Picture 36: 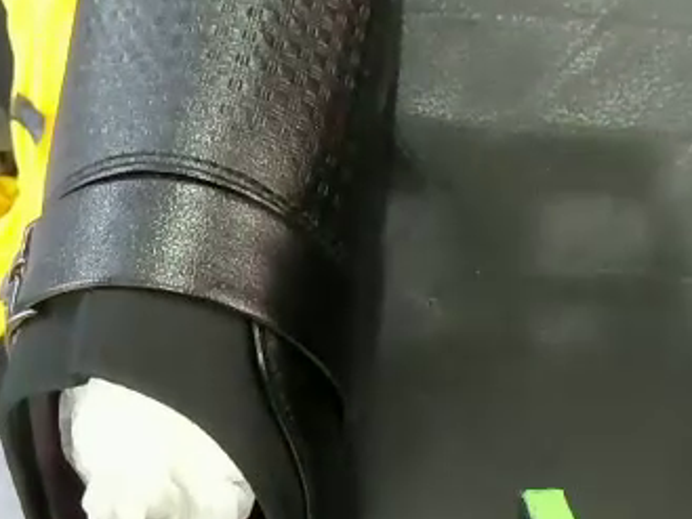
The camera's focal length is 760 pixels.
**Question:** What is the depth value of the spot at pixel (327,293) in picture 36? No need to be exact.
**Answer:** I'd estimate 14 centimeters.

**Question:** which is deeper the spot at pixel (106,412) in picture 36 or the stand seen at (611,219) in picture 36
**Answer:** The stand seen at (611,219) in picture 36 is further.

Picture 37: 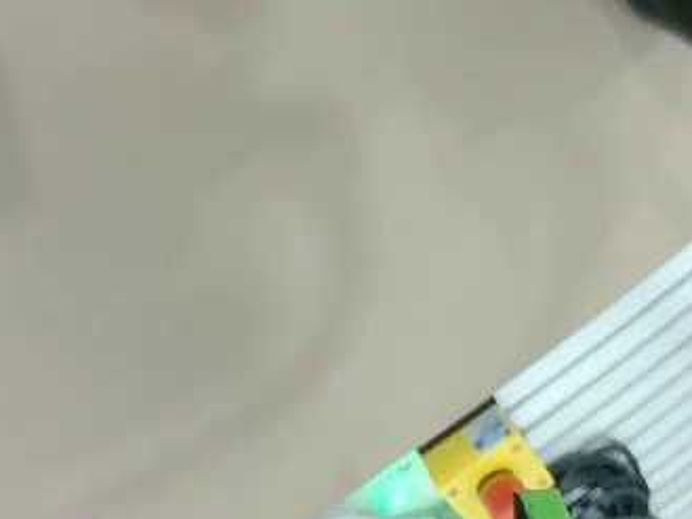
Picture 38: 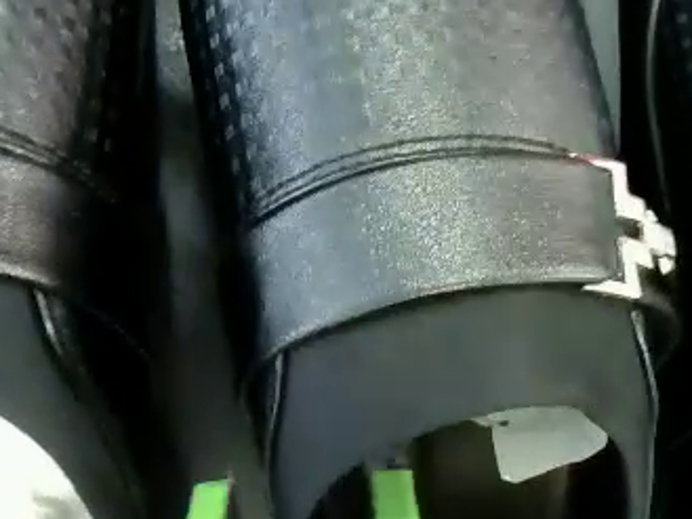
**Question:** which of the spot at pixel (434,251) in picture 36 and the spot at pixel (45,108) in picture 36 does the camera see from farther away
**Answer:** I think the spot at pixel (45,108) in picture 36.

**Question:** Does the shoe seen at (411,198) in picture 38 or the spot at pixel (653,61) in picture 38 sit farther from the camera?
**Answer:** The spot at pixel (653,61) in picture 38.

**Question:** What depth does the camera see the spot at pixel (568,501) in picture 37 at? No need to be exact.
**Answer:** Estimated at 62 centimeters.

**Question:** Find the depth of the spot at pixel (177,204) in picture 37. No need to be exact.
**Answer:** It's roughly 31 centimeters from the lens.

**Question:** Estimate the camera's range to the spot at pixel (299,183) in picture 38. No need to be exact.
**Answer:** The depth is 12 centimeters.

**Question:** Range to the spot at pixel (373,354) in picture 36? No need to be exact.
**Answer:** It's roughly 21 centimeters from the lens.

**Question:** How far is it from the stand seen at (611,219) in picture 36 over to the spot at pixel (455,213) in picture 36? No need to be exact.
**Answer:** approx 4 centimeters

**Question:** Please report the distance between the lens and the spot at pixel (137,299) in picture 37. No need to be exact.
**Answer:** Around 32 centimeters.

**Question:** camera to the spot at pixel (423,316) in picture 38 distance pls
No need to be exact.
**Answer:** Roughly 11 centimeters.

